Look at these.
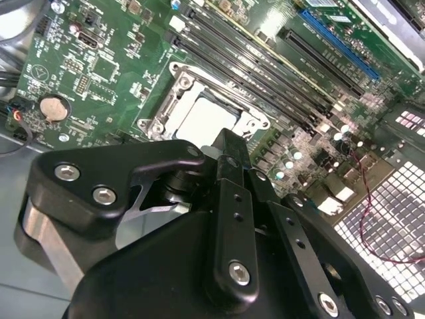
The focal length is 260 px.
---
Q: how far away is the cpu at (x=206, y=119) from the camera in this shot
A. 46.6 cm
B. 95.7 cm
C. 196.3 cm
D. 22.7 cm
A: D. 22.7 cm
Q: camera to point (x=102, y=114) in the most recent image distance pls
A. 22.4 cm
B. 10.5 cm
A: A. 22.4 cm
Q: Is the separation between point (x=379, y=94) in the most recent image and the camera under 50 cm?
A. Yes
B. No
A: A. Yes
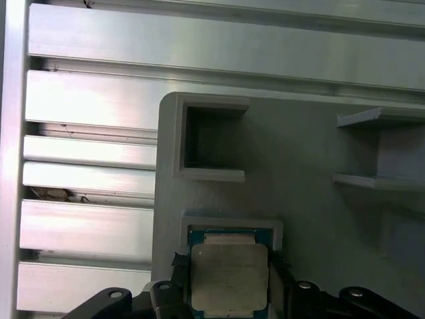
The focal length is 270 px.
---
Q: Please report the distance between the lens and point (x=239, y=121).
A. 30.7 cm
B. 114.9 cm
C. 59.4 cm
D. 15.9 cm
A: D. 15.9 cm
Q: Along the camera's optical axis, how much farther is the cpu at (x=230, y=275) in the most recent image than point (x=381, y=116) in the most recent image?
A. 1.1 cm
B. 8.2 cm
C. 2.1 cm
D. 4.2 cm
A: C. 2.1 cm
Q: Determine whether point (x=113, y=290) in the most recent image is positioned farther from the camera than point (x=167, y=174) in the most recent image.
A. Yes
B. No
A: B. No
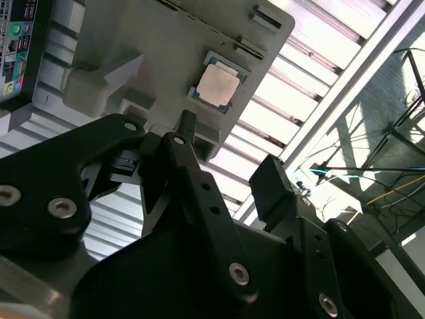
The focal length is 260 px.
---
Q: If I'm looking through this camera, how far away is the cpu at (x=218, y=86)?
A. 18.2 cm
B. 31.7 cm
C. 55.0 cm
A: B. 31.7 cm
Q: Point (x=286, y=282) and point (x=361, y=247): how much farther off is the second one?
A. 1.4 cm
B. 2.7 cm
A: B. 2.7 cm
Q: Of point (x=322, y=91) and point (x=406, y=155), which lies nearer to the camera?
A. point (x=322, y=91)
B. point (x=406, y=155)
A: A. point (x=322, y=91)
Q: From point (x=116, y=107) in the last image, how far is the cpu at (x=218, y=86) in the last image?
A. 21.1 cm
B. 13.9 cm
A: B. 13.9 cm
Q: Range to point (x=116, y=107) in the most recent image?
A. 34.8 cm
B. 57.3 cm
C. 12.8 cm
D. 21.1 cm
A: A. 34.8 cm
